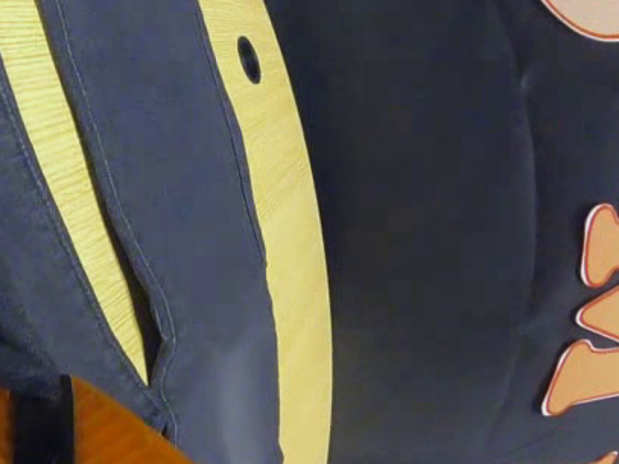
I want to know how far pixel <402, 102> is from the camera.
It's roughly 73.1 cm from the lens.
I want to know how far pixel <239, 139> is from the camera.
It's roughly 47.7 cm from the lens.
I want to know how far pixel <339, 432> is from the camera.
It's roughly 88.1 cm from the lens.
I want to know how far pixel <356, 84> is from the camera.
It's roughly 74.1 cm from the lens.
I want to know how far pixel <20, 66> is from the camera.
It's roughly 20.7 cm from the lens.
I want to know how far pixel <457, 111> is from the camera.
It's roughly 70.7 cm from the lens.
